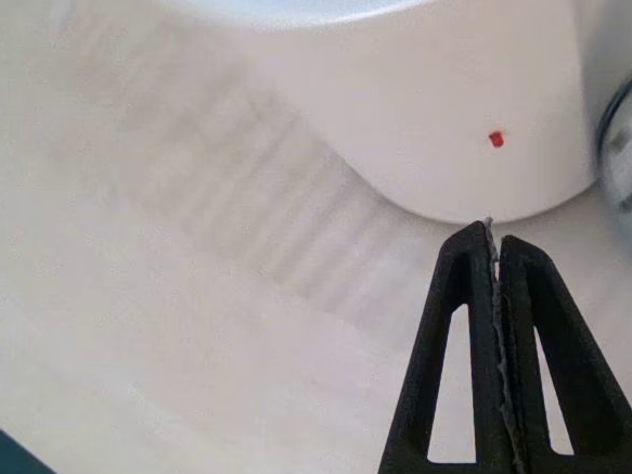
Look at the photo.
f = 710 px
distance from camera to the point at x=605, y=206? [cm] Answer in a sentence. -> The camera is separated from the point at x=605, y=206 by 40.0 centimeters.
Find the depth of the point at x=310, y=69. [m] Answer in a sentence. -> The range from the camera to the point at x=310, y=69 is 0.261 meters.
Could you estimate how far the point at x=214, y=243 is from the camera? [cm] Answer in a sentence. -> Looking through the camera, the point at x=214, y=243 is about 51.0 centimeters away.
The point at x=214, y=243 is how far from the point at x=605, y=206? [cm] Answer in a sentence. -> As the crow flies, the point at x=605, y=206 to the point at x=214, y=243 is 26.6 centimeters.
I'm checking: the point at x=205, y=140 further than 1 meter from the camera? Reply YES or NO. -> NO
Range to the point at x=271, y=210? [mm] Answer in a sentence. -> Looking through the camera, the point at x=271, y=210 is about 498 millimeters away.
